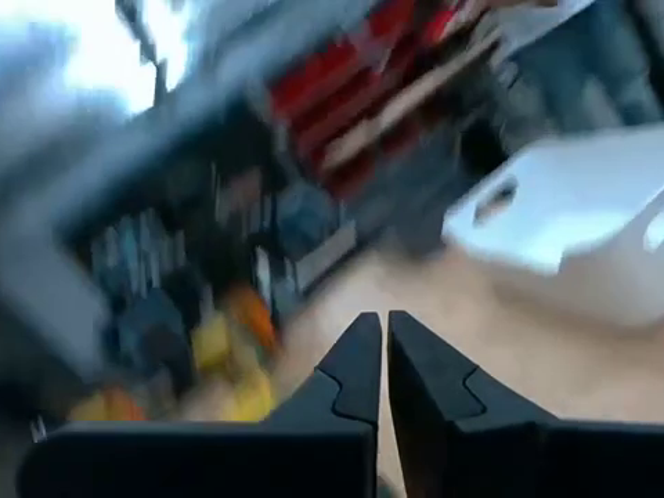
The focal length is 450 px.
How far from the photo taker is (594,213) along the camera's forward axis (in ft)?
1.408

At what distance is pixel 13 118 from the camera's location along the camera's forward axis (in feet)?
6.428

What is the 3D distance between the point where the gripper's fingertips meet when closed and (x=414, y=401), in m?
0.034

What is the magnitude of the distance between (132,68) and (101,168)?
475 mm

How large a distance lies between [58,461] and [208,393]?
2.457 ft

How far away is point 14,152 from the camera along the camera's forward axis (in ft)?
6.503

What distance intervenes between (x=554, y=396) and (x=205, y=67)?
2227 millimetres

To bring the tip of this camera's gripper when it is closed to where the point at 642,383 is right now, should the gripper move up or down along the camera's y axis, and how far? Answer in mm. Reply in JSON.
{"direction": "down", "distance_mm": 62}

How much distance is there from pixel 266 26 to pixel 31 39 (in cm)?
101.8

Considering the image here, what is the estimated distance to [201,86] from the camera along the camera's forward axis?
216.2 centimetres

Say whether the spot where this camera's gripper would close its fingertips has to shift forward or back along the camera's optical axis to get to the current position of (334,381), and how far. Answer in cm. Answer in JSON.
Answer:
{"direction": "back", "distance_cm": 4.0}

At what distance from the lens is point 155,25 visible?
2.032m

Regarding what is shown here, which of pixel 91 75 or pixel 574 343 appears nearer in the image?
pixel 574 343

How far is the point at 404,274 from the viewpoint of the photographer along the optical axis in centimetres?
61.3

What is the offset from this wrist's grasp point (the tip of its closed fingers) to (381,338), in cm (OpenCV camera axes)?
(-0.3, -0.1, -2.1)

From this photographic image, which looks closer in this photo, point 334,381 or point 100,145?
point 334,381

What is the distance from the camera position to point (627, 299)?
0.284 meters

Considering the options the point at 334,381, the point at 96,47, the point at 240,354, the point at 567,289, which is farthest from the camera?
the point at 96,47

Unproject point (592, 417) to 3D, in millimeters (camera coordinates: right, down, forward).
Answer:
(158, 102, 266)

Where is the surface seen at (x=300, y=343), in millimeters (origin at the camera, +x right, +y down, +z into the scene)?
(-45, 138, 650)

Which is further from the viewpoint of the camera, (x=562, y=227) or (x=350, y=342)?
(x=562, y=227)

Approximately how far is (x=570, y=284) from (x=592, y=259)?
0.109 feet

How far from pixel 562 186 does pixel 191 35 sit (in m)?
2.086

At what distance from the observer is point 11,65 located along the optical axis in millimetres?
1902

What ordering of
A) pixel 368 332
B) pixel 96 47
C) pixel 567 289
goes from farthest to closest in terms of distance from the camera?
pixel 96 47, pixel 567 289, pixel 368 332

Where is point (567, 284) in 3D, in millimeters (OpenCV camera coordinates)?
(162, 24, 303)

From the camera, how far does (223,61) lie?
2167mm
